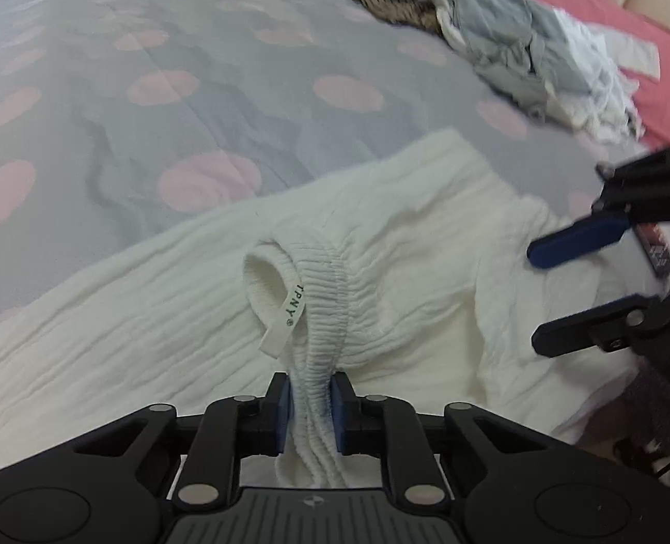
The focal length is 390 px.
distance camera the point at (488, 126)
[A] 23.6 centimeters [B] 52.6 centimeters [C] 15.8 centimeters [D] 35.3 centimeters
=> D
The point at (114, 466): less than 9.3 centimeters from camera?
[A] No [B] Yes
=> B
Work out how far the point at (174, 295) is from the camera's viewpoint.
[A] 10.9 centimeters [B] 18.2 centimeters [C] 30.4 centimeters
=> B
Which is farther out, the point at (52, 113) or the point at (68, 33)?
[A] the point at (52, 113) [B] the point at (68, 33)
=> B
